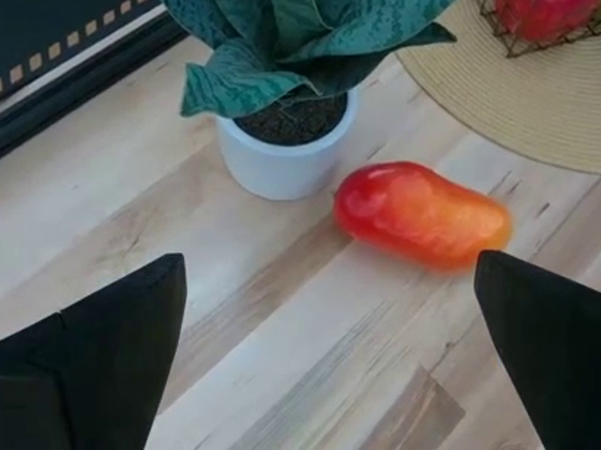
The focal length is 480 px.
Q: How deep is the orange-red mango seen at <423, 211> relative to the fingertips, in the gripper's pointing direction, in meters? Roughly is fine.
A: roughly 0.18 meters
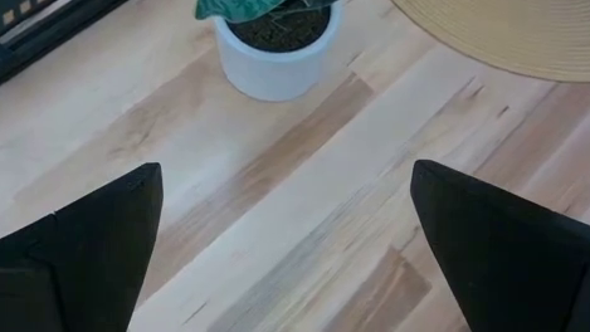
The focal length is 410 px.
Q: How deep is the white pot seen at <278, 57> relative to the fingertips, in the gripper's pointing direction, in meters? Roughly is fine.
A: roughly 0.19 meters
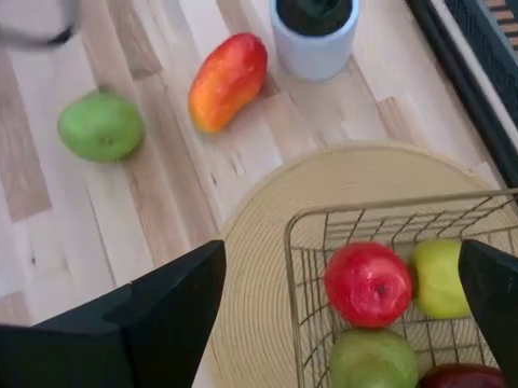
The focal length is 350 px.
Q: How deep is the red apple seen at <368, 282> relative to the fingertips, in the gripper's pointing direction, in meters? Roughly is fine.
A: roughly 0.16 meters
